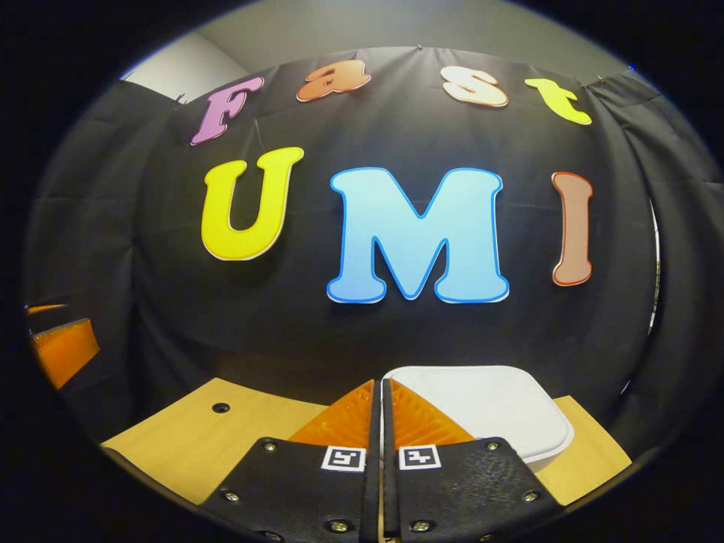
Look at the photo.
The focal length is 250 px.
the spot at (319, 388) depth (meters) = 0.570
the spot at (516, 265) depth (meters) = 0.441
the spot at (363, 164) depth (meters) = 0.491
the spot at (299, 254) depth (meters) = 0.520
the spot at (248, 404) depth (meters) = 0.550
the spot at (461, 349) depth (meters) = 0.483
